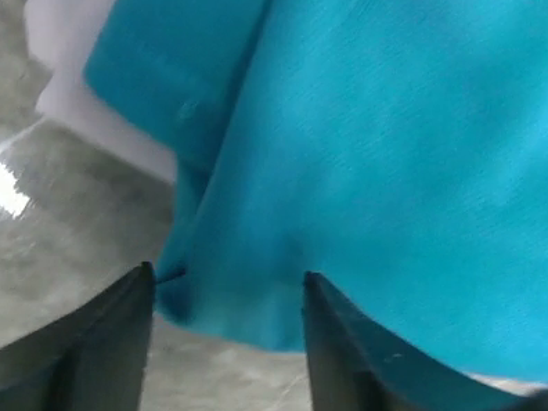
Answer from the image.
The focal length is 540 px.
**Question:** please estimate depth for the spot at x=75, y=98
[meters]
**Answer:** 0.140 metres.

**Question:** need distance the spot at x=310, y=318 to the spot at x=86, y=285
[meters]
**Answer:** 0.088 metres.

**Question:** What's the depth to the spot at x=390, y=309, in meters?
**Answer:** 0.165 metres.

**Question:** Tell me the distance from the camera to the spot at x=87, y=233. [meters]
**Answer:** 0.174 metres.

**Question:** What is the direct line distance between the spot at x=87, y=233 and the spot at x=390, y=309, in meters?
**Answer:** 0.099 metres.

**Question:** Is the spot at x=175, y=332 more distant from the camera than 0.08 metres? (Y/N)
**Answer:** Y.

